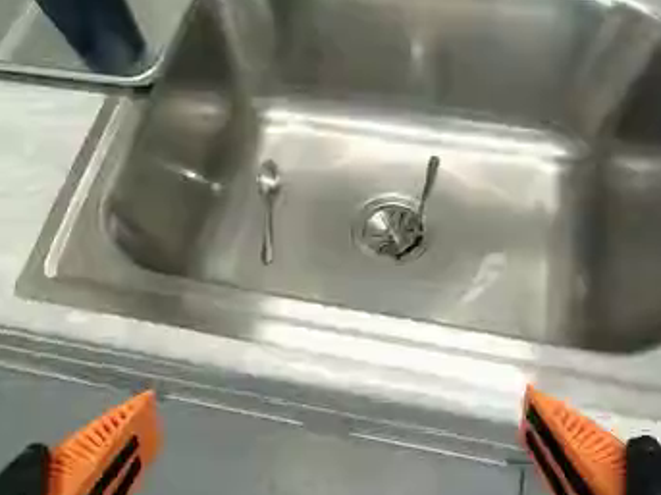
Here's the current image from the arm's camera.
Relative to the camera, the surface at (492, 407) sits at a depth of 34.0 cm.
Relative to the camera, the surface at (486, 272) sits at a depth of 60.6 cm.
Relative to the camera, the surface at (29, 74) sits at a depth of 51.4 cm.
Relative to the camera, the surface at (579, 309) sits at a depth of 52.4 cm.
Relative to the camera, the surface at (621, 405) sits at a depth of 33.3 cm.
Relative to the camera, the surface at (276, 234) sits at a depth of 65.6 cm.
